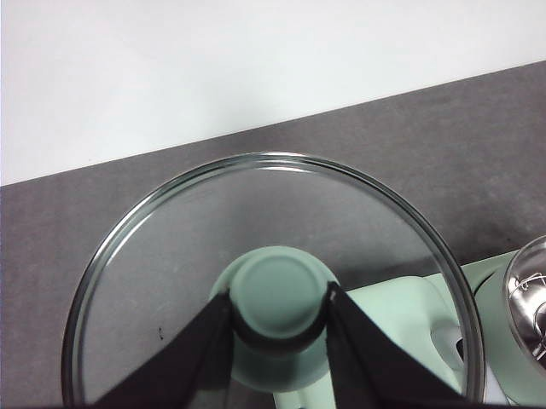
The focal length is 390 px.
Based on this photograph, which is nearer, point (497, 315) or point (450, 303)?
point (497, 315)

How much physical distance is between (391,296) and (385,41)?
0.36m

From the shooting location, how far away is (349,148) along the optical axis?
59.3 centimetres

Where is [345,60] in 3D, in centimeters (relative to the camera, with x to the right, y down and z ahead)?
(9.4, -20.8, 55.6)

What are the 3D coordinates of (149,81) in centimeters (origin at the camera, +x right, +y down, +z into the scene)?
(-16.5, -15.8, 49.6)

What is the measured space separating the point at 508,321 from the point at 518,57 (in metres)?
0.52

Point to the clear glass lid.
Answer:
(171, 256)

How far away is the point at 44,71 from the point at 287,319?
0.48 m

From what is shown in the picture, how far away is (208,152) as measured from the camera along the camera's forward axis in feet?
1.97

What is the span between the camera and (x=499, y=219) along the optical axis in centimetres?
52.6

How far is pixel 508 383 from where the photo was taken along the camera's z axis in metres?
0.35

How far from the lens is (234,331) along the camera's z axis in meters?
0.11

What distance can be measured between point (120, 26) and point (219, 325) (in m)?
0.43

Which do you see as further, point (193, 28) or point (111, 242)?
point (193, 28)

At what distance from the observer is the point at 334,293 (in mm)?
110

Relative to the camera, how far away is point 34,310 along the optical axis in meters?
0.48

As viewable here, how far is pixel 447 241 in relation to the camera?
0.51 m

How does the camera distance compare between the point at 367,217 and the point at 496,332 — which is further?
the point at 367,217
